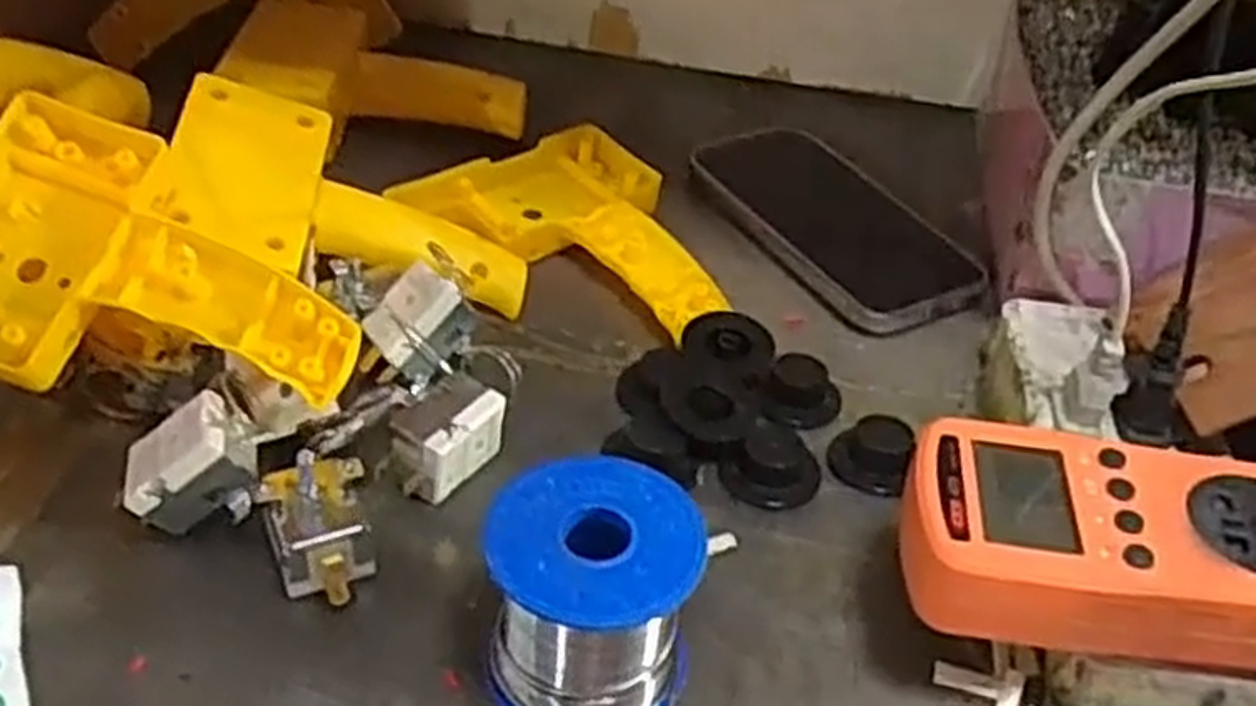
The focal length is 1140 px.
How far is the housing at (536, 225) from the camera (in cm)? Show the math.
Endpoints: (443, 170), (728, 310)
Physical span ~ 15.4 cm
Span in the image = sqrt((728 - 443)**2 + (310 - 170)**2) = 318 px
Distance = focal length * physical span / span in the image = 1140 * 15.4 / 318 = 55.2 cm
